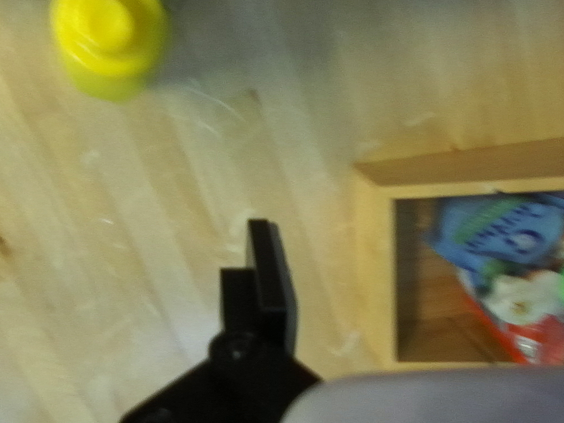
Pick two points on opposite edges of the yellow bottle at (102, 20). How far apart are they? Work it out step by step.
True size ≈ 4.4 cm
Endpoints: (51, 18), (167, 23)
Apparent size = √((167 − 51)² + (23 − 18)²) = 116 px
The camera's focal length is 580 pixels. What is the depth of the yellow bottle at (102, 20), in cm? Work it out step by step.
Distance = focal length × true size / apparent size = 580 × 4.4 / 116 = 22.0 cm
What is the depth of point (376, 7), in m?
0.355
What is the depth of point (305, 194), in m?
0.394
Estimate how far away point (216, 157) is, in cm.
37.9
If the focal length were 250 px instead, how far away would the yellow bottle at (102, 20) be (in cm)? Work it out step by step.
Distance = focal length × true size / apparent size = 250 × 4.4 / 116 = 9.5 cm
